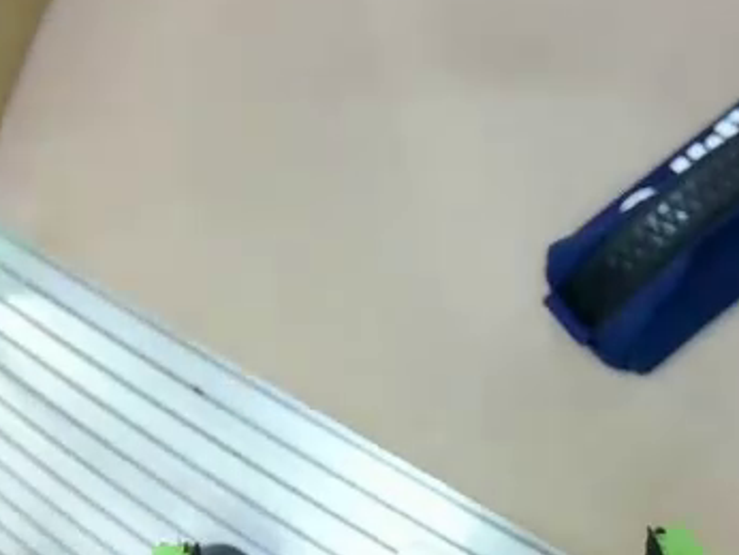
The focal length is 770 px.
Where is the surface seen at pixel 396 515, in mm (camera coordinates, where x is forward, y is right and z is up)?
(426, 15, -135)

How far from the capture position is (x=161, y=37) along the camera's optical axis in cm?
49.3

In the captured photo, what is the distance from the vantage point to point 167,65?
48.9 centimetres

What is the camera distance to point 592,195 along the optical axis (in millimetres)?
407

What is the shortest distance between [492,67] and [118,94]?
247 mm

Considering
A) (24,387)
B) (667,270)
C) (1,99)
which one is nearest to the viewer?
(667,270)

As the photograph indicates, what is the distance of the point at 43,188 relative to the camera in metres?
0.511

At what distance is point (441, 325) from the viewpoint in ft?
1.390

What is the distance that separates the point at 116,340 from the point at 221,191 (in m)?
0.233

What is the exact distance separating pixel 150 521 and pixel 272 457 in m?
0.132

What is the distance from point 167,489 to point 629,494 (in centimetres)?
38.5

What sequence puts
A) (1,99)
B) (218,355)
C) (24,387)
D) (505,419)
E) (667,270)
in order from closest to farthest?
1. (667,270)
2. (505,419)
3. (218,355)
4. (1,99)
5. (24,387)

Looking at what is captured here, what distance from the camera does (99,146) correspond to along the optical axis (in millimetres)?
500

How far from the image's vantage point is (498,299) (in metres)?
0.417

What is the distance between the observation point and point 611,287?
14.76 inches

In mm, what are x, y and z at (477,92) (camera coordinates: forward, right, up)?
(430, 60, 105)

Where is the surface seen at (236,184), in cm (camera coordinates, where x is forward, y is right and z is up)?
(46.7, -8.1, 5.7)

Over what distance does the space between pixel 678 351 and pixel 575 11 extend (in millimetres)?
198

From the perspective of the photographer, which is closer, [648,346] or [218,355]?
[648,346]

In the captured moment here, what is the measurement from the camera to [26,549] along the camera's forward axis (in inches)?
25.68

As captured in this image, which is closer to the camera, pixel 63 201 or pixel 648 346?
pixel 648 346

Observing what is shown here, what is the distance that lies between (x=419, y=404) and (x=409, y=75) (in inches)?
7.41
